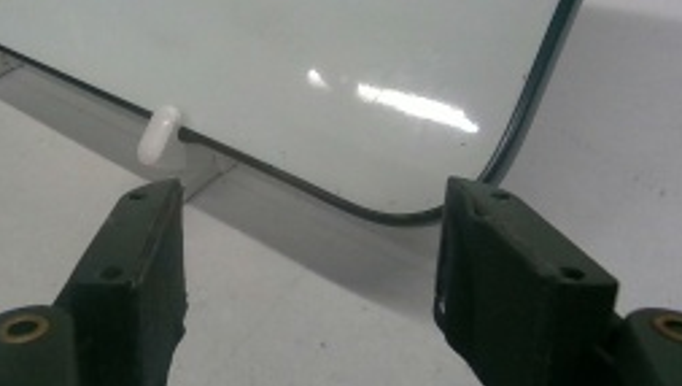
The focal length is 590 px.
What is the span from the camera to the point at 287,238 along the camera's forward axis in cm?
20.5

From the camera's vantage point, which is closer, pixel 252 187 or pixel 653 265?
pixel 653 265

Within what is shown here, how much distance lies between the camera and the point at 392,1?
0.177m

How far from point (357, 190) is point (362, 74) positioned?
35 mm

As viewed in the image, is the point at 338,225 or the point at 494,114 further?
the point at 338,225

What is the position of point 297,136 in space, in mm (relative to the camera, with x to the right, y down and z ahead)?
(-14, -18, 184)

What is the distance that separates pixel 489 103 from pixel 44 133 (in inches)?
8.09

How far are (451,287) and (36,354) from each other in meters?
0.066

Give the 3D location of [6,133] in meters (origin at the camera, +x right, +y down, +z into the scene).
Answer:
(-0.163, -0.029, 0.266)

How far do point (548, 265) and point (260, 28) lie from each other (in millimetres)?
144

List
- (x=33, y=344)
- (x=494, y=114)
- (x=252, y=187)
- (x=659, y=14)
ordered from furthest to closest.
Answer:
(x=659, y=14)
(x=252, y=187)
(x=494, y=114)
(x=33, y=344)

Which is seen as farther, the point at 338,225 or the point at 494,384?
the point at 338,225

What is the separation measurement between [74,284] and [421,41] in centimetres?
12.8

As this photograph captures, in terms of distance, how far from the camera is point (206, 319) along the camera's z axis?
18.3cm

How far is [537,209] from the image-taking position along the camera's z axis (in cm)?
20.7

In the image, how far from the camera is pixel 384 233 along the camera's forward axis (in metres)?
0.204

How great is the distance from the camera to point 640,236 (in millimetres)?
196

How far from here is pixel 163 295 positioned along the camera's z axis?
0.083m

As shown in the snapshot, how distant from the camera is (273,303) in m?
0.186

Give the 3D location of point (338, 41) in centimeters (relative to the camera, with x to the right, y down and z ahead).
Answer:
(-0.1, -4.7, 18.2)

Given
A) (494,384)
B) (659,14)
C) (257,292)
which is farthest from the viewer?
(659,14)

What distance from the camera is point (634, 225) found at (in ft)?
0.655
